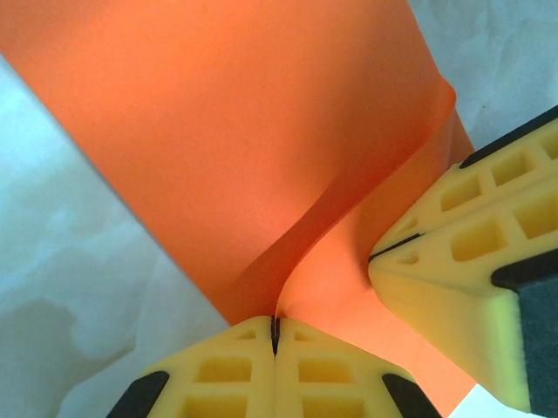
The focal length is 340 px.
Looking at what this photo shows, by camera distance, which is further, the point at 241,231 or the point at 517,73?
the point at 517,73

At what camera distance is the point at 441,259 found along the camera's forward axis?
0.071 m

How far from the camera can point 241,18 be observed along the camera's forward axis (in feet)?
0.278

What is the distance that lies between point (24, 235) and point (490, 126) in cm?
14.2

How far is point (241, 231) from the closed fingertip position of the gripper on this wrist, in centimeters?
3.1

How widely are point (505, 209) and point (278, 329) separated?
5.6 cm

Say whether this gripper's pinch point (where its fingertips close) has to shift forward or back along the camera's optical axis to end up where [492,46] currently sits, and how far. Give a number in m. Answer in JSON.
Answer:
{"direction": "forward", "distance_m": 0.022}

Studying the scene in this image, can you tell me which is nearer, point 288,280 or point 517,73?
point 288,280

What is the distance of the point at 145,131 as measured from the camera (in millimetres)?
79

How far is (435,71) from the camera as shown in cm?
10.8

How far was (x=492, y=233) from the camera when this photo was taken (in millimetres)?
71

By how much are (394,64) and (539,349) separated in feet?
0.266

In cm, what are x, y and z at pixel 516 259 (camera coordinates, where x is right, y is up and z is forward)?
(4.1, -0.8, 5.7)

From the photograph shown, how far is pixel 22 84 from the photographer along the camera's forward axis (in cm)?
7.0

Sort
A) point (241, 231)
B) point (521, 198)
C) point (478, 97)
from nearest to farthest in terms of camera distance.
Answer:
point (521, 198) → point (241, 231) → point (478, 97)

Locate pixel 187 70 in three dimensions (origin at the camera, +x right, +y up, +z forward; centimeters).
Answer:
(-2.1, 3.4, 8.1)

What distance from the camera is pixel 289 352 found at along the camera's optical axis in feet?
0.235

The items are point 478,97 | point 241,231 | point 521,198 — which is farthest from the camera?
point 478,97

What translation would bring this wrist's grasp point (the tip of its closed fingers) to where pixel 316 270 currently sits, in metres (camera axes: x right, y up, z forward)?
(0.011, 0.018, 0.003)

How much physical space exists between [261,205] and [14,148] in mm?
56

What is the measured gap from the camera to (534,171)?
2.87 inches

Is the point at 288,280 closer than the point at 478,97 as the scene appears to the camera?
Yes

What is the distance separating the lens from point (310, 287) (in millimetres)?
96

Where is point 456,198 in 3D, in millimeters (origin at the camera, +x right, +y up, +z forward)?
(49, 4, 91)

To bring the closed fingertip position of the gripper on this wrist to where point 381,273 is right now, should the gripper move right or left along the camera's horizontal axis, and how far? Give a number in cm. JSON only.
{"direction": "right", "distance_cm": 2.7}
